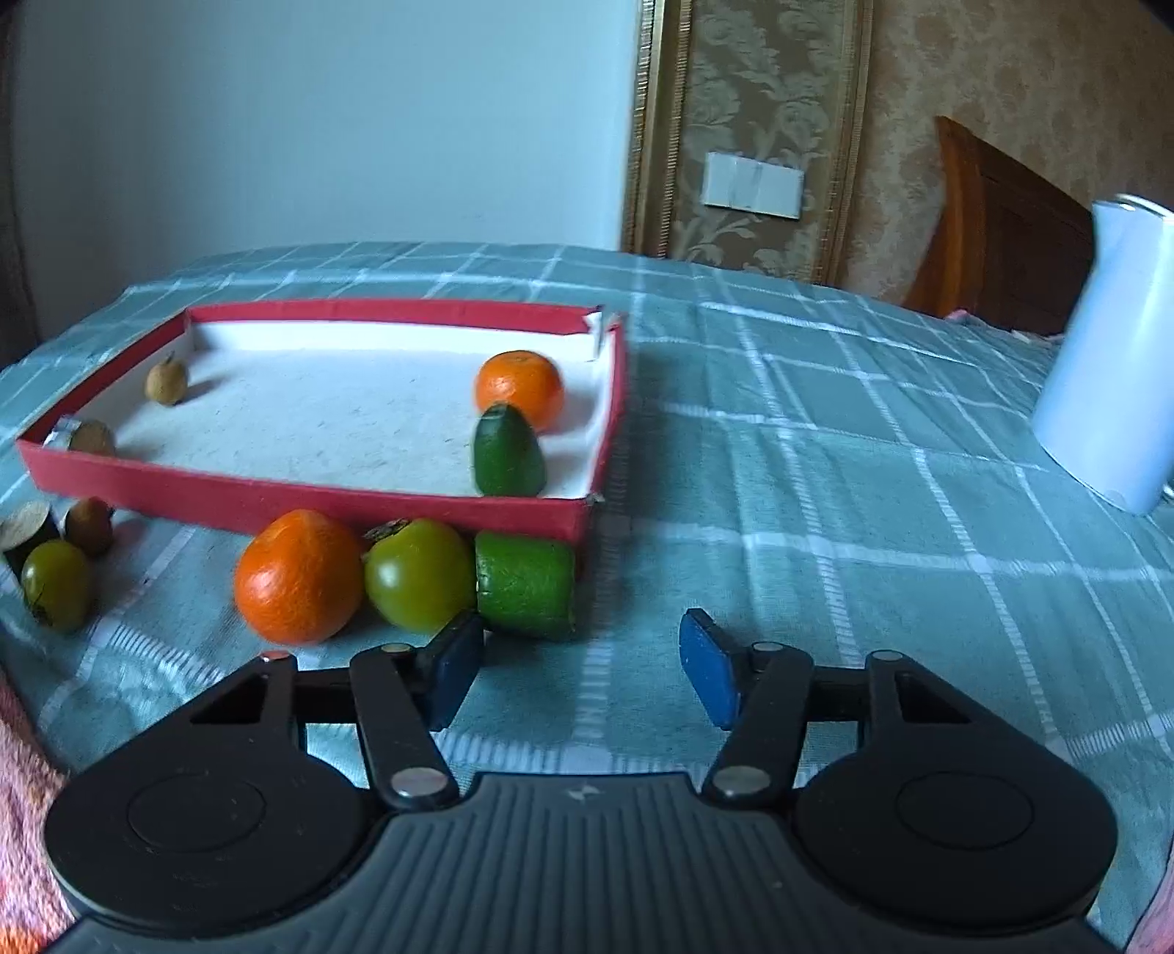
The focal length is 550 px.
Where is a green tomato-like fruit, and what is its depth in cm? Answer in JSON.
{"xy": [420, 574], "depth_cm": 15.5}
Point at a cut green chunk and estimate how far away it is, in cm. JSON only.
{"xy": [525, 584], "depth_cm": 15.6}
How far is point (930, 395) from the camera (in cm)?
37.1
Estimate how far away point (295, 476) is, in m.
0.23
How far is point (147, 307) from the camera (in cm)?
44.1
